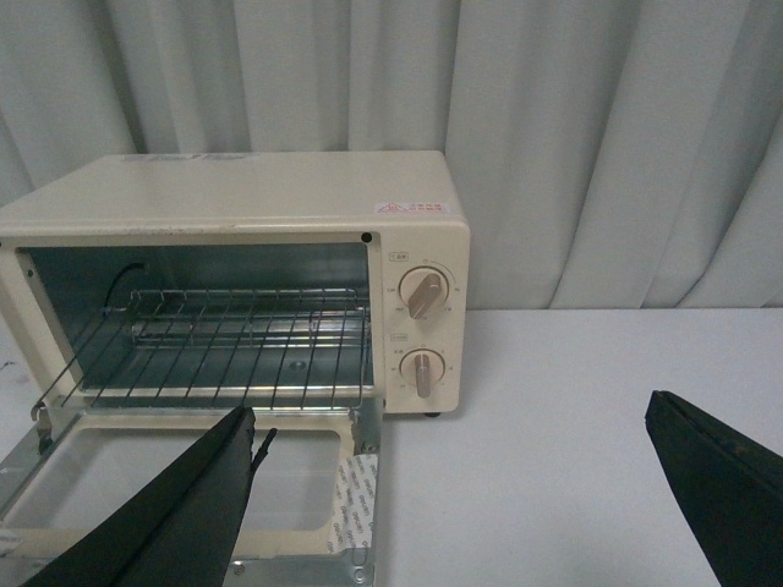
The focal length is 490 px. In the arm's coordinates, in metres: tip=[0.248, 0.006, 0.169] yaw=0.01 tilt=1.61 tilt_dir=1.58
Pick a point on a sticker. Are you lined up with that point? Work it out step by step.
Sticker: at (351, 506)
Spot straight below the gripper: below the picture
Error right in the picture ≈ -0.040 m
Error up in the picture ≈ 0.153 m
Picture right, in the arm's axes = (cos(yaw), sin(yaw)) = (cos(0.01), sin(0.01)) = (1.000, 0.010)
Picture up, in the arm's axes = (-sin(yaw), cos(yaw)) = (-0.010, 1.000)
Move = error right · picture right + error up · picture up = -0.040 · (1.000, 0.010) + 0.153 · (-0.010, 1.000) = (-0.042, 0.153) m
New position = tip + move = (0.248, 0.006) + (-0.042, 0.153) = (0.206, 0.159) m
Distance to move = √((-0.042)² + 0.153²) = 0.159 m
Lined up (within 0.02 m)? 0.159 ≥ 0.02, so no
